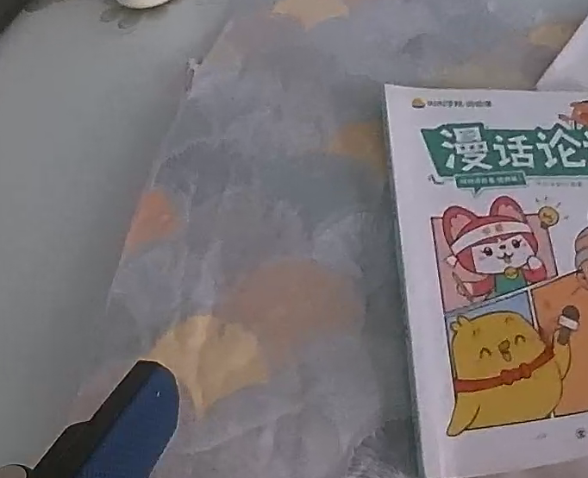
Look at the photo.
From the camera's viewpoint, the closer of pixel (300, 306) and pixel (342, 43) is pixel (300, 306).
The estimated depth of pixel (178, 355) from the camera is 23.9 centimeters.
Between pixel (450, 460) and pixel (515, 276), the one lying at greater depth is pixel (515, 276).
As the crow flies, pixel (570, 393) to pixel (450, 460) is 6.3 centimeters.
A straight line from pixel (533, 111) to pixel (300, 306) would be 17.8 centimeters long.
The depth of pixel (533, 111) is 28.6 centimeters.
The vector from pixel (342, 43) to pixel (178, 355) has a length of 22.7 centimeters.
